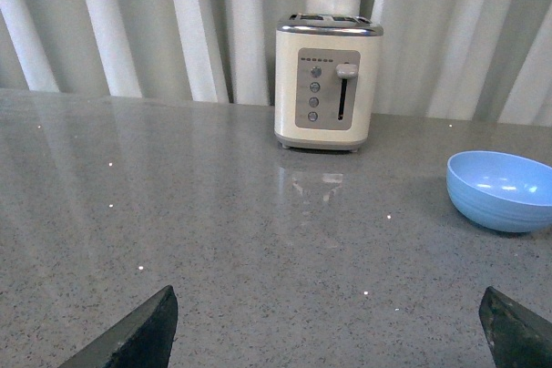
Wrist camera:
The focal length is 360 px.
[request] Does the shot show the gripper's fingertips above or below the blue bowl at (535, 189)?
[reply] below
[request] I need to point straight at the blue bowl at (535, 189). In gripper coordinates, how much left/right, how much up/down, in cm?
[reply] 29 right, 11 down
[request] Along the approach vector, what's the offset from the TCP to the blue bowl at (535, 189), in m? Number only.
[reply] 0.32
